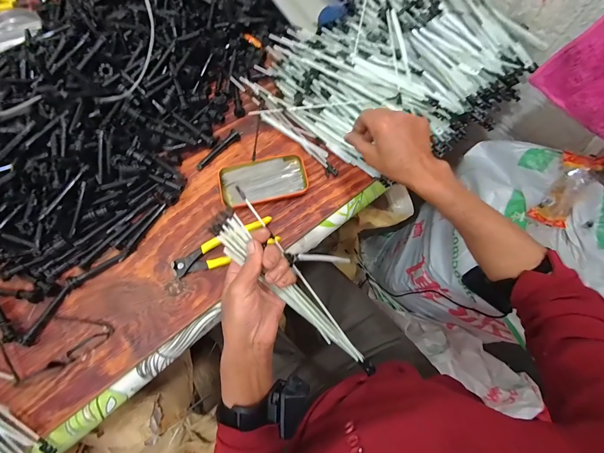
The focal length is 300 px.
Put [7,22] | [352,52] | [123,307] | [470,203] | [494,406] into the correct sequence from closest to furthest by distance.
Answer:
[470,203], [123,307], [352,52], [7,22], [494,406]

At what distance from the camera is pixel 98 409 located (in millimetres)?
429

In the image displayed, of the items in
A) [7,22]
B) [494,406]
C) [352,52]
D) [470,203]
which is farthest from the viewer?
[494,406]

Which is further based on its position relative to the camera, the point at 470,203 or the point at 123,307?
the point at 123,307

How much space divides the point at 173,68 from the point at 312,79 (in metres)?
0.25

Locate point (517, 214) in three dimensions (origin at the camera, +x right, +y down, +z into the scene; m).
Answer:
(0.408, -0.022, 0.563)

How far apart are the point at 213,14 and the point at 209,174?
0.36m

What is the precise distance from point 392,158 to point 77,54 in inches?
22.99

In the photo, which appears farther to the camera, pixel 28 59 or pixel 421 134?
pixel 28 59

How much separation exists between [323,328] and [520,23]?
0.68m

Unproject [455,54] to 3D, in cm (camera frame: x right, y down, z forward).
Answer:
(26.6, -29.8, 51.5)

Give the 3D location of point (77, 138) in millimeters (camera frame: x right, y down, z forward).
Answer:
(-365, -144, 485)

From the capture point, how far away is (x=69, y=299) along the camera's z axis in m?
0.46

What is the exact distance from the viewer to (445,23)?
0.53 metres

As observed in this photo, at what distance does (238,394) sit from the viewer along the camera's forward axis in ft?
1.07

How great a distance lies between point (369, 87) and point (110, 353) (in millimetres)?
575

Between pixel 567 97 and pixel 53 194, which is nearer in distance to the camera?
pixel 567 97

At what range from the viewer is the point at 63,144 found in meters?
0.48

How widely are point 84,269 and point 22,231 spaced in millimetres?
110

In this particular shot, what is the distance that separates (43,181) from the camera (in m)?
0.47

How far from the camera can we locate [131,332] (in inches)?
17.30

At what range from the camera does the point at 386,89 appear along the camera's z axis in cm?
49.5

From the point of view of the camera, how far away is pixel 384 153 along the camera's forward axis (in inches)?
15.40
